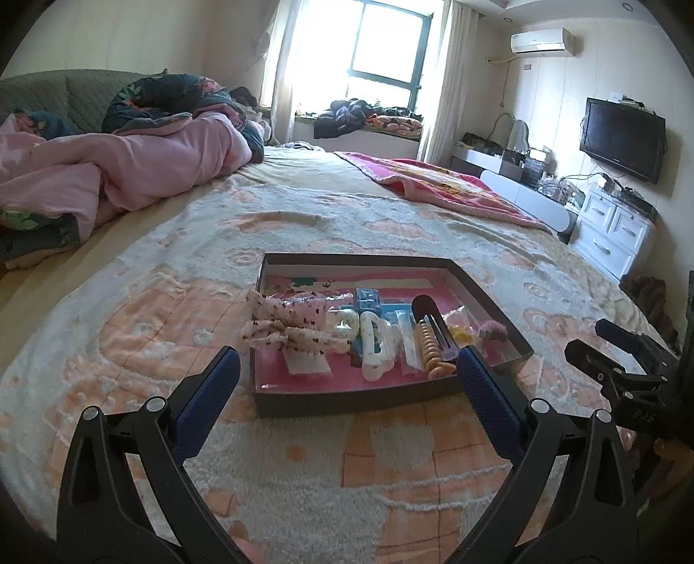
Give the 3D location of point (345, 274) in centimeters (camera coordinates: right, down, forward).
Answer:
(-0.2, -0.3, 39.3)

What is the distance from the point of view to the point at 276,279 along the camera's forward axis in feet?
1.199

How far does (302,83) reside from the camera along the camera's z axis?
2449 mm

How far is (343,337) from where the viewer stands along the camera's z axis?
0.250 m

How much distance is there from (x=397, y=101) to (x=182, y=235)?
338.0 centimetres

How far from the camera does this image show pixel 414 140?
8.590ft

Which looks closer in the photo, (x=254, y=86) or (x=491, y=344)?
(x=491, y=344)

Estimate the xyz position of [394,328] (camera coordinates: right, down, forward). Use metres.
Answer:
(0.049, 0.052, 0.265)

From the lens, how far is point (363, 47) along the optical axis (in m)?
2.418

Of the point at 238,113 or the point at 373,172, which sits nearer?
the point at 238,113

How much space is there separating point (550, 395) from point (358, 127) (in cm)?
281.6

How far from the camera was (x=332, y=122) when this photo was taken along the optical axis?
2415 mm

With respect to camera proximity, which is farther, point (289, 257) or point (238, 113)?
point (238, 113)

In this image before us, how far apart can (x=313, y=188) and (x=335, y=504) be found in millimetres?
784

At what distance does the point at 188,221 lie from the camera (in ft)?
1.555

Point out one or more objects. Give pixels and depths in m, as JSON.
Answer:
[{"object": "pink quilt", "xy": [143, 169], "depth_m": 0.464}, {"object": "dotted bow", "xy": [286, 330], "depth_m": 0.226}]

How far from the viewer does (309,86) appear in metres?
2.507

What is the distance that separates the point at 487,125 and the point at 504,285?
3050mm
